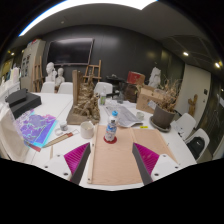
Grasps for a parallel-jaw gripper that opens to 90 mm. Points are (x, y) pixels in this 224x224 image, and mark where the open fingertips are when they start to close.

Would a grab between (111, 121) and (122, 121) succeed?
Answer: No

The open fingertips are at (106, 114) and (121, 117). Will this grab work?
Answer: Yes

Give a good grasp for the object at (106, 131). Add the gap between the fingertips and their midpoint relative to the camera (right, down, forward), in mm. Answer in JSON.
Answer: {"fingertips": [[108, 115], [118, 116]], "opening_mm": 57, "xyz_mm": [6, 26, 474]}

